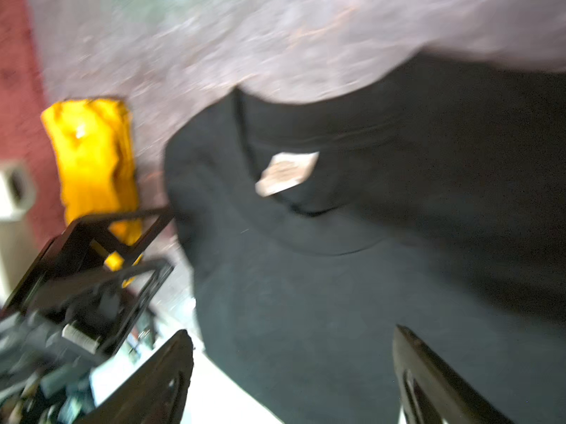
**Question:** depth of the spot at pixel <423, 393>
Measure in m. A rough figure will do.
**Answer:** 0.08m from the camera.

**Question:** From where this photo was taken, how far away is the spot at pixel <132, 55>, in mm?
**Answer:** About 273mm from the camera.

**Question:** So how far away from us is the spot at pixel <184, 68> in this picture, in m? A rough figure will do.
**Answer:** Somewhere near 0.22m.

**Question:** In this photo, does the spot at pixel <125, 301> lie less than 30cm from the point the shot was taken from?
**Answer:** Yes

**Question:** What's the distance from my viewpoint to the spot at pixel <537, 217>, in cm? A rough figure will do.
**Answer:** 10cm, roughly.

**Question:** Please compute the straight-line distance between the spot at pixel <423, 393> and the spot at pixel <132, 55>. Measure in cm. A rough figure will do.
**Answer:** Straight line: 37cm.

